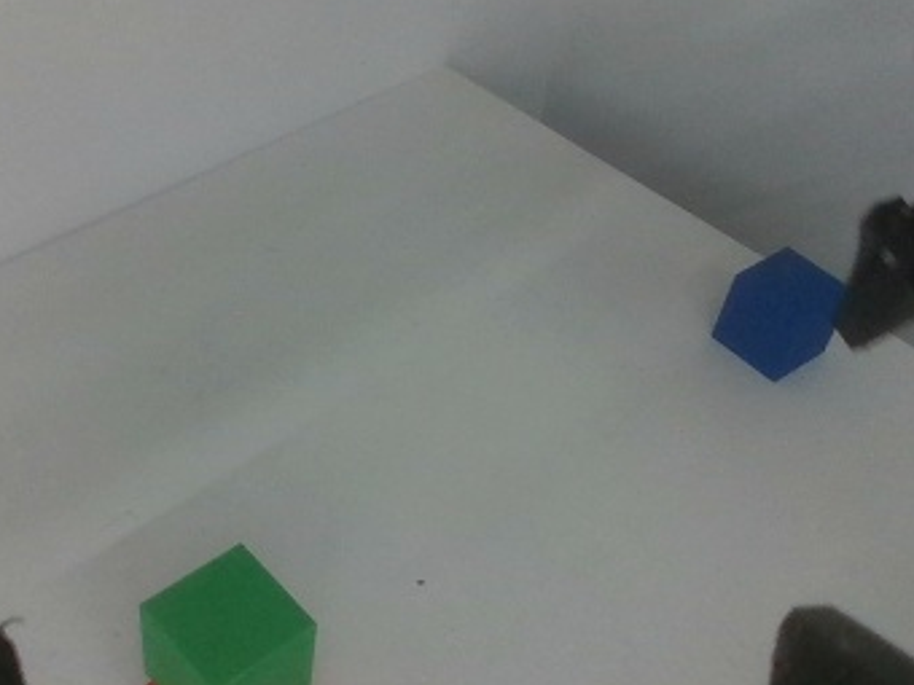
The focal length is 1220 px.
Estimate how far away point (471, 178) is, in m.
0.866
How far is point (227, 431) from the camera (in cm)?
69.2
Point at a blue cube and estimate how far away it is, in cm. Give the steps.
Position in the image: (778, 312)
Edges: (747, 361), (813, 263)
Apparent size = sqrt((813 - 747)^2 + (361 - 263)^2) = 118 px
True size: about 6.9 cm
Depth = focal length * true size / apparent size = 1220 * 6.9 / 118 = 71.3 cm
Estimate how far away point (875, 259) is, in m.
0.494
